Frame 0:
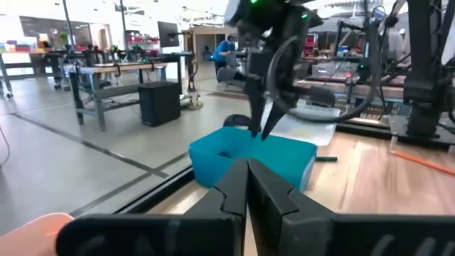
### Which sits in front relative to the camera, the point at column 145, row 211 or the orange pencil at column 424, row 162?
point at column 145, row 211

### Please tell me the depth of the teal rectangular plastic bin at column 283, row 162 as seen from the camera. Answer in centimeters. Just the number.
42.0

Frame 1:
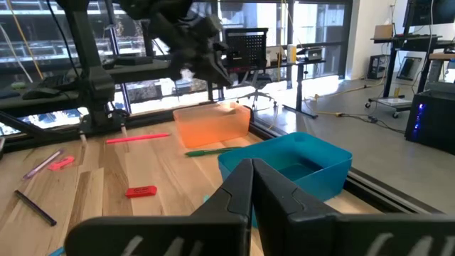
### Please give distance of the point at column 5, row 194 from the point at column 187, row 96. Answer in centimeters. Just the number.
336.6

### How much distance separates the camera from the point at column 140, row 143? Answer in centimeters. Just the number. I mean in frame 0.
277.3

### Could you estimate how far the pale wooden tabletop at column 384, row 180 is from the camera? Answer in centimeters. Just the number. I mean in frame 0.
39.9

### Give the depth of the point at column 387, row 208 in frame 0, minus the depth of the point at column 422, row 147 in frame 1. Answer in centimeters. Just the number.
-191.9

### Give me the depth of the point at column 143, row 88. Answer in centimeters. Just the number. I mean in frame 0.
324.0

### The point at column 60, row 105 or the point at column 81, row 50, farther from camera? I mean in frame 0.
point at column 60, row 105

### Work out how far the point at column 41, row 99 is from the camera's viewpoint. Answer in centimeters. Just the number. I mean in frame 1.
87.8

